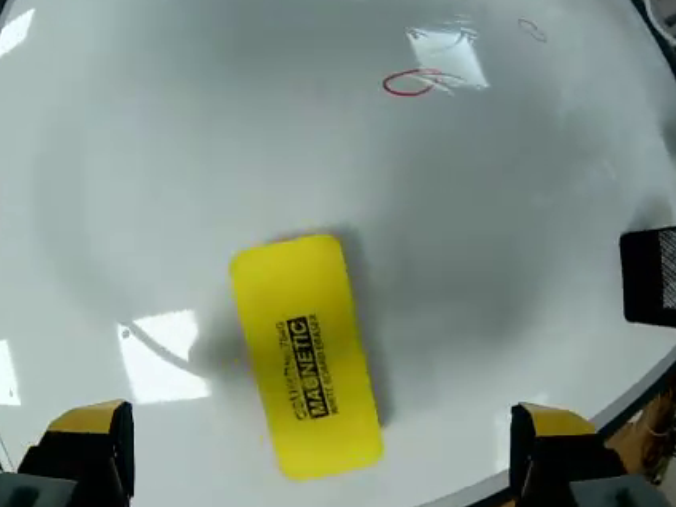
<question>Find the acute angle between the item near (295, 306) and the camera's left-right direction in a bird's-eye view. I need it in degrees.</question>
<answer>78 degrees</answer>
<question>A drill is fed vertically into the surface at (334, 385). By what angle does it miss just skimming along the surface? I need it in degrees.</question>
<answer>89 degrees</answer>
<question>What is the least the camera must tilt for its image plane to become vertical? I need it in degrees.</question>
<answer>81 degrees</answer>
